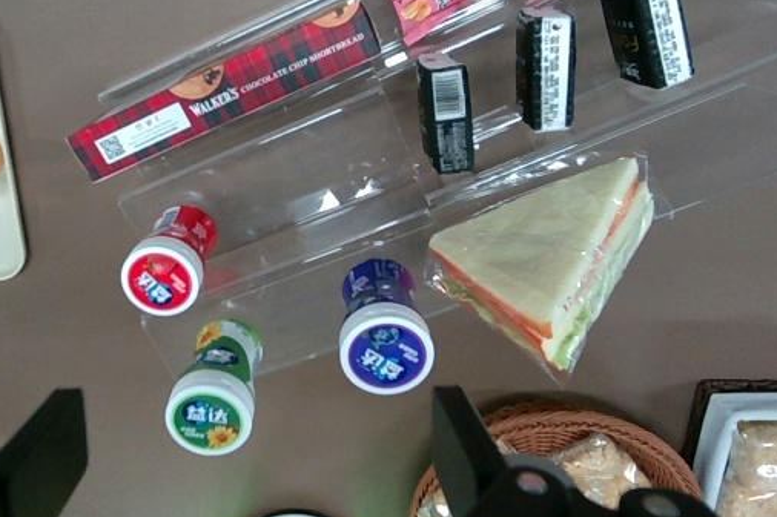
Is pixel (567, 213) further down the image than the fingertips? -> no
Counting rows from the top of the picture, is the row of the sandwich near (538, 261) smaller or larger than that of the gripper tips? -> smaller
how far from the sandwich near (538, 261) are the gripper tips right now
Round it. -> 23 centimeters
